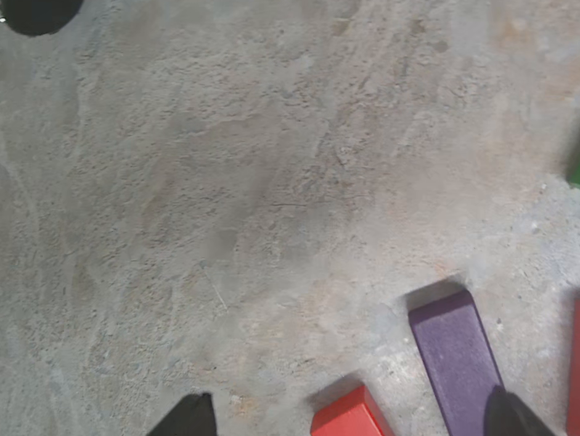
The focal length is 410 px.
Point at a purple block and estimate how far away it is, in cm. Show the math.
Location: (447, 326)
Edges: (431, 385), (495, 363)
Apparent size = √((495 − 431)² + (385 − 363)²) = 68 px
Actual size ≈ 2.8 cm
Distance from the camera = focal length × actual size ÷ apparent size = 410 × 2.8 ÷ 68 = 16.9 cm
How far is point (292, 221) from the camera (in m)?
0.189
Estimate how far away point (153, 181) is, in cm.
19.3
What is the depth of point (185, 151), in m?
0.190
